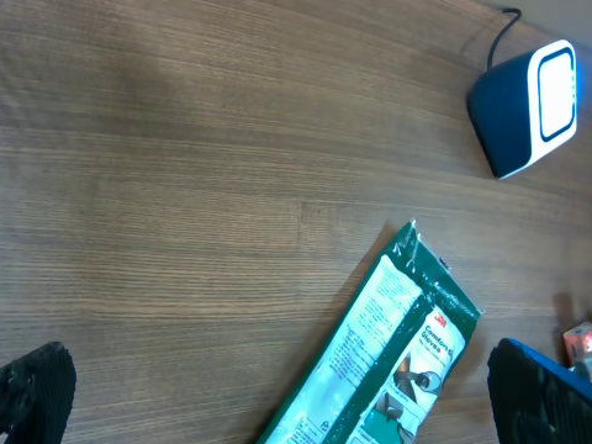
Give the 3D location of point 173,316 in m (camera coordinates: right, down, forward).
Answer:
(-0.091, 0.070, 0.291)

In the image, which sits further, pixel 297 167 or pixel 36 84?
pixel 297 167

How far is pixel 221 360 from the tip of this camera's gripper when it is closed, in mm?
225

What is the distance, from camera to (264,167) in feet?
1.120

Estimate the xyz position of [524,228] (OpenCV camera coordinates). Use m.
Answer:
(0.267, 0.008, 0.474)

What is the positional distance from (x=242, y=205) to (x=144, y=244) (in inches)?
3.25

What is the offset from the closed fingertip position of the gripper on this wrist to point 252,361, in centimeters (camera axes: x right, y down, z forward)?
(-3.0, 7.6, 21.7)

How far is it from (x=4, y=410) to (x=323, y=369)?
0.284 m

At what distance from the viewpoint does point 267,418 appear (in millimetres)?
311

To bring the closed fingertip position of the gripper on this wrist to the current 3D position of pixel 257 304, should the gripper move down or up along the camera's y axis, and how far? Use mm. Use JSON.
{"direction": "down", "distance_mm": 32}

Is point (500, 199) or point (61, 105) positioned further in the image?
point (500, 199)

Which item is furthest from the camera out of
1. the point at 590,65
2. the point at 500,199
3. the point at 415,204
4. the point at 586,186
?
the point at 590,65

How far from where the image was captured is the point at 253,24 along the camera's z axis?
357 mm

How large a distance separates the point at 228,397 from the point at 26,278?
165 mm

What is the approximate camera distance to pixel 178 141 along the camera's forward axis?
313 millimetres

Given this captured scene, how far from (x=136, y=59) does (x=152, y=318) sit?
19.9 centimetres

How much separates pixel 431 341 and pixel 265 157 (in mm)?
228

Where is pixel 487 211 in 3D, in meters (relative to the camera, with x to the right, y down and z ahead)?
(0.212, -0.012, 0.450)

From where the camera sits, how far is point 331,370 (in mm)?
331

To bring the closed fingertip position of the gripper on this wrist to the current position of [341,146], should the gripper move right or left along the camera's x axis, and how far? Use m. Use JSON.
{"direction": "right", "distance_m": 0.046}

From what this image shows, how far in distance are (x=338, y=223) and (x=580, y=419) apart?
301 millimetres

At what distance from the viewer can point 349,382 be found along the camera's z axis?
1.103 feet

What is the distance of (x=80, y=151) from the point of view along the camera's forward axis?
281 millimetres

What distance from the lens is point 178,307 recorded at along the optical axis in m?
0.294

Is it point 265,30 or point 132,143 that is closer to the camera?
point 132,143

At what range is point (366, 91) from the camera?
1.316 feet

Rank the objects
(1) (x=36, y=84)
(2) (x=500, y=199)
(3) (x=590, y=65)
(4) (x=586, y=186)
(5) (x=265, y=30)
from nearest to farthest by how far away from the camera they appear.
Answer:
(1) (x=36, y=84), (5) (x=265, y=30), (2) (x=500, y=199), (4) (x=586, y=186), (3) (x=590, y=65)
